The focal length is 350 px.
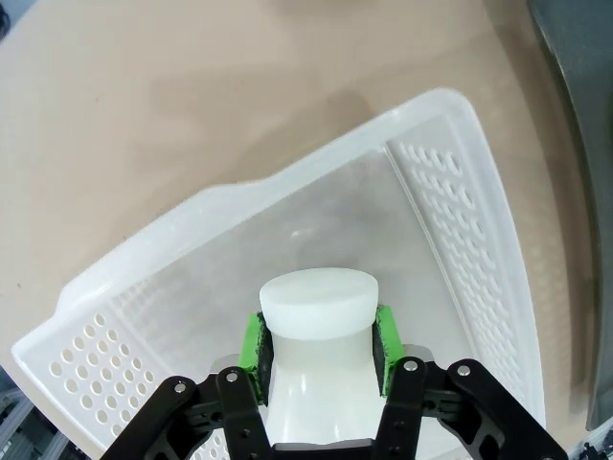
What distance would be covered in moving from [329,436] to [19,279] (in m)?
0.194

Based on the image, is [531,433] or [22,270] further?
[22,270]

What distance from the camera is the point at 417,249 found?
177mm

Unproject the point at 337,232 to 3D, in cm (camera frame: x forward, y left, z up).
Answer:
(17.0, -1.9, 0.3)

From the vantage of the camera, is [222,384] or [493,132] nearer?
[222,384]

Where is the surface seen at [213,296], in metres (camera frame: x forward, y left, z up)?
(0.178, 0.045, -0.031)

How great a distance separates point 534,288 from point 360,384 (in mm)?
148

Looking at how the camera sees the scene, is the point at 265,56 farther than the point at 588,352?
No

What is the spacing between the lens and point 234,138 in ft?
0.490

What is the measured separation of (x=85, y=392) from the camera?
0.135 m

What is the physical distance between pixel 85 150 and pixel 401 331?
7.74 inches

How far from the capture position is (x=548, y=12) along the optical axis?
0.428 ft

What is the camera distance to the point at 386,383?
4.16 inches

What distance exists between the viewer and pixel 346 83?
14.7 centimetres

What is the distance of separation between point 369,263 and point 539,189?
0.115 meters

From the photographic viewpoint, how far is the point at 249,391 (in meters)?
0.093

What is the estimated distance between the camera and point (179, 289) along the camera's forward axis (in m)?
0.176
